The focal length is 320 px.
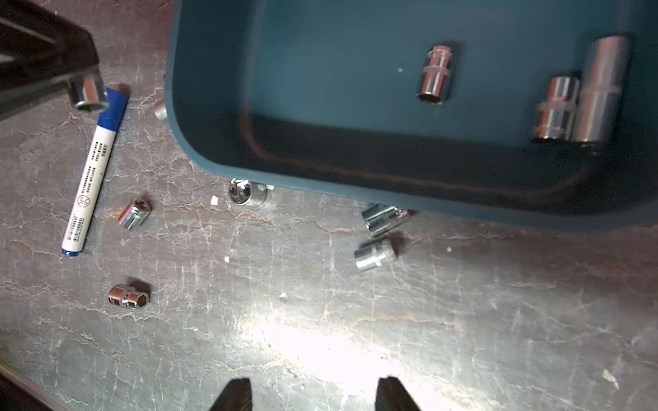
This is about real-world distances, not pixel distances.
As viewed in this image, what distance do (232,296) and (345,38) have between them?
189mm

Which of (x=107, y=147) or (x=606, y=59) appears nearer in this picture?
(x=606, y=59)

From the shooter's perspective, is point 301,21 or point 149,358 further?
point 149,358

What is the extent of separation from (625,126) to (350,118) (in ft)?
0.456

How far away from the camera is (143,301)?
0.253 metres

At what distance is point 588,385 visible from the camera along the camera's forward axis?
0.573 feet

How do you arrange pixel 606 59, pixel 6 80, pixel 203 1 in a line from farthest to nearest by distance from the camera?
pixel 203 1 → pixel 606 59 → pixel 6 80

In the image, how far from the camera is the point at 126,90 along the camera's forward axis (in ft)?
0.905

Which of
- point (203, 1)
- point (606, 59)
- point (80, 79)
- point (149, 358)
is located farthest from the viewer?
point (149, 358)

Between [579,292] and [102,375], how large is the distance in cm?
36.3

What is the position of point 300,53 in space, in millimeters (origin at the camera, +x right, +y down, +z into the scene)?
(-21, -99, 227)

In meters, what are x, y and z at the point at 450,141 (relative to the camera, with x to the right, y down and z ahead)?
(0.071, -0.035, 0.197)

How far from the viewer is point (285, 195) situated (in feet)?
0.749

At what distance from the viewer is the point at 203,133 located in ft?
0.624

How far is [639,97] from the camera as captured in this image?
0.161 m

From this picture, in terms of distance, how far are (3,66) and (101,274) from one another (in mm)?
215

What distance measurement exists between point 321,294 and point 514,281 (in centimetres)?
11.5

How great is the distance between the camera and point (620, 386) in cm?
17.1

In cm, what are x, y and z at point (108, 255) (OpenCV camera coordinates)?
(-20.0, 4.2, 27.4)

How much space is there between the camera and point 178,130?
6.88 inches

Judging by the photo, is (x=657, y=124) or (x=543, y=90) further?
(x=543, y=90)

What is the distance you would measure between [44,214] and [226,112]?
0.779 ft

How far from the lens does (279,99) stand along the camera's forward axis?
9.05 inches
